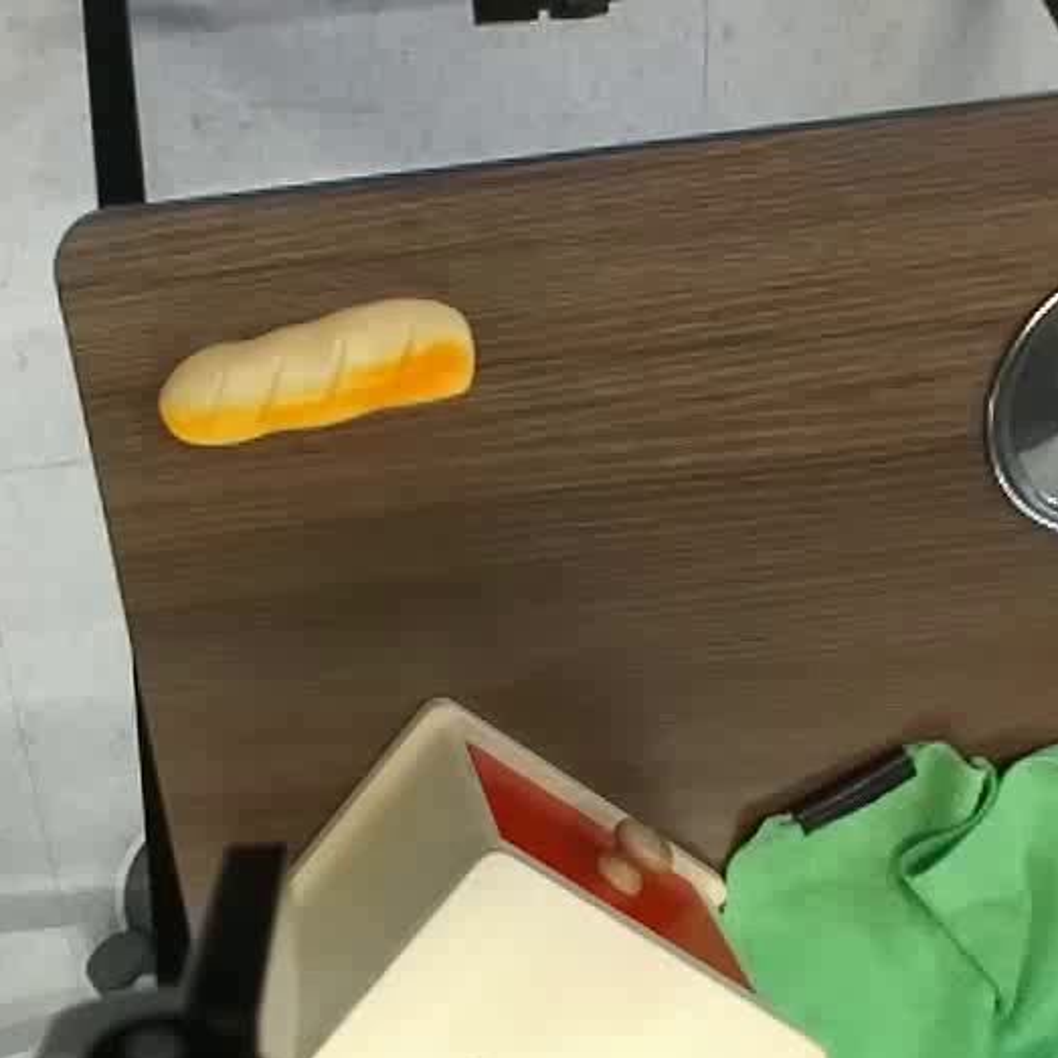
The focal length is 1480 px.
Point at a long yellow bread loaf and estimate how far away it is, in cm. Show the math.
Location: (381, 357)
Edge pixels: (161, 405), (473, 336)
Size in the image = sqrt((473 - 161)^2 + (405 - 336)^2) = 320 px
True size ≈ 10.4 cm
Depth = focal length * true size / size in the image = 1480 * 10.4 / 320 = 48.1 cm
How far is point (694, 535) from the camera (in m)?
0.523
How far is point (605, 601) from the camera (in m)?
0.536
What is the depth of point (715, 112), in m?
1.211
